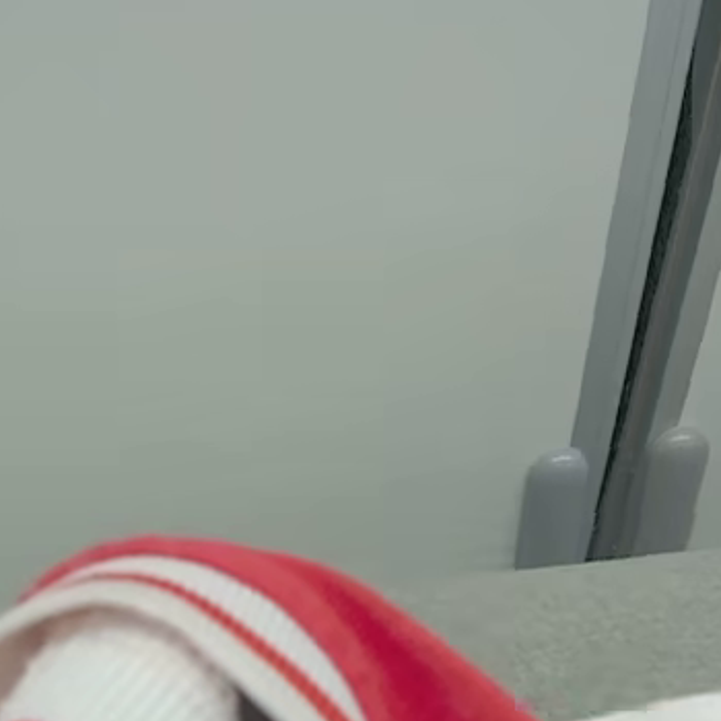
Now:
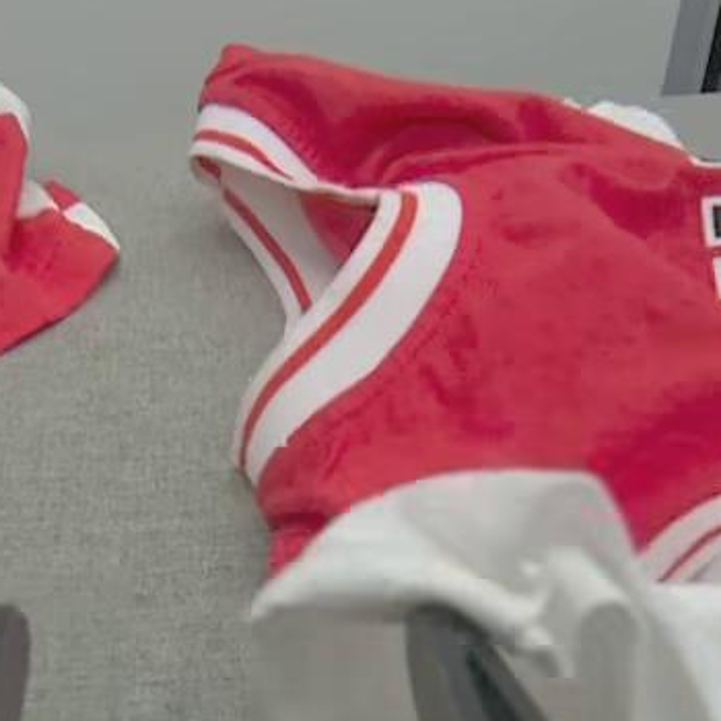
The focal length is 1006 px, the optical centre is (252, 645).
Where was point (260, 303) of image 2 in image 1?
out of view
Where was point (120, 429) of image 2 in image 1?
out of view
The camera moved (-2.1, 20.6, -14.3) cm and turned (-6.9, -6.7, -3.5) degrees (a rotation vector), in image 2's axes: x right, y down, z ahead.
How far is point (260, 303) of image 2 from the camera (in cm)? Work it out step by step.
Same point in image 1: out of view, so can't triangulate
Estimated depth: about 29.2 cm
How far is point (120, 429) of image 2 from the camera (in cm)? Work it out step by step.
Same point in image 1: out of view, so can't triangulate
Estimated depth: about 25.2 cm
